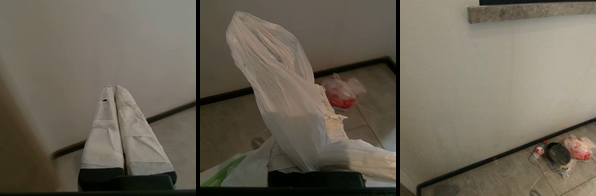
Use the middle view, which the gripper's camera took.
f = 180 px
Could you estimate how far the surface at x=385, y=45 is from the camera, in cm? 110.3 cm.
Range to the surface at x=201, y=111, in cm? 87.4 cm.
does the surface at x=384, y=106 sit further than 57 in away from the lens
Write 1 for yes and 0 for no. 0
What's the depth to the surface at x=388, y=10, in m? 0.870 m.
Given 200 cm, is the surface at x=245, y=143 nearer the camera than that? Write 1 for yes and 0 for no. 1
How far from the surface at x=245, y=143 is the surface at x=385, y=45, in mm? 993 mm.
